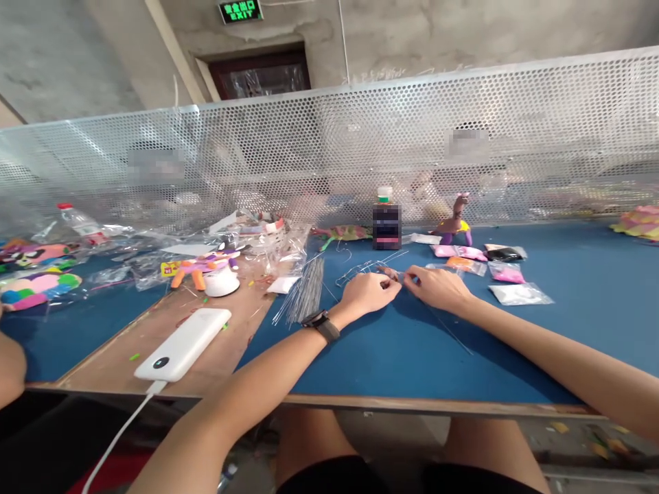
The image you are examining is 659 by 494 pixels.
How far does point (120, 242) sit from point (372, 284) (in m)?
0.989

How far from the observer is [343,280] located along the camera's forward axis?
1.665 ft

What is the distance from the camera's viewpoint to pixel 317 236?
0.757 m

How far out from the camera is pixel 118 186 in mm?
1191

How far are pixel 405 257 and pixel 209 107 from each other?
708mm

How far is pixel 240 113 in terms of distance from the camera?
58.1 centimetres

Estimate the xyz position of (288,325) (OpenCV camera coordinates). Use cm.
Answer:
(-7.2, 19.1, 41.7)

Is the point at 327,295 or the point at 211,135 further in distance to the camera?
the point at 211,135

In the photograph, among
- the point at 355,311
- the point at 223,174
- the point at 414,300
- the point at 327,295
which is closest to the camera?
the point at 355,311

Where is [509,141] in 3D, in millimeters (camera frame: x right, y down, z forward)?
(452, -349, 528)

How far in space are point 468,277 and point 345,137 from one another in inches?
21.42

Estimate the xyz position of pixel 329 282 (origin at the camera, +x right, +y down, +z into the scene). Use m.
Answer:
(0.002, 0.109, 0.518)

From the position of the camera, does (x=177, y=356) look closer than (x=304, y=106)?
Yes

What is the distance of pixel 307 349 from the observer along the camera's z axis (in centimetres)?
31.2

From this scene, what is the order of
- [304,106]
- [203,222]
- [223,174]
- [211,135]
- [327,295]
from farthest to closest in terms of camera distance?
[203,222]
[223,174]
[211,135]
[304,106]
[327,295]

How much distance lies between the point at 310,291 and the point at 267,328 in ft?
0.404

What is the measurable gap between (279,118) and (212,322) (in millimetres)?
641

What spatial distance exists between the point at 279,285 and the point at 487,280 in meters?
0.447

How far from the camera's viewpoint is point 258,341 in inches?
15.62

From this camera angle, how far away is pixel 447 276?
377 millimetres

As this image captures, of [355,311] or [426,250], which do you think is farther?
[426,250]

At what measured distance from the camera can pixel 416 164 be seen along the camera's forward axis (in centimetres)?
58.8

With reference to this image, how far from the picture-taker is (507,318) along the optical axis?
30.4 cm
